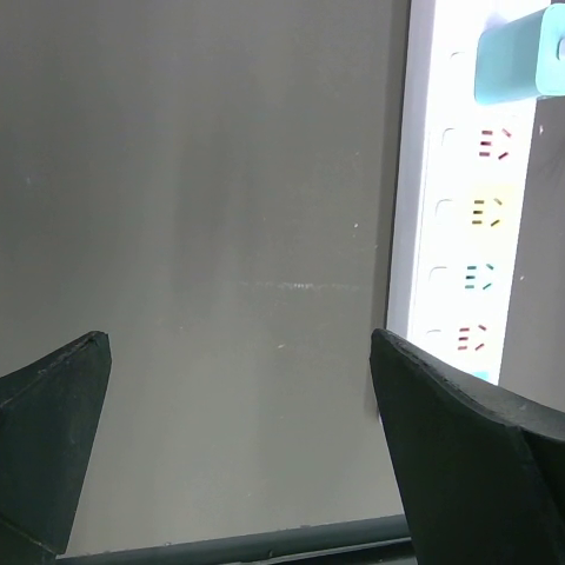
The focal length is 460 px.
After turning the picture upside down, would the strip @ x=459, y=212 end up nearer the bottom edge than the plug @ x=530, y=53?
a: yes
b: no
b: no
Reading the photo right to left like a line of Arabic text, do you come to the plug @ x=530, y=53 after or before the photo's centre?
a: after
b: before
b: before
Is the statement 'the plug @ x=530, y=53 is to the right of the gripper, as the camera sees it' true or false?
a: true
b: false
a: true
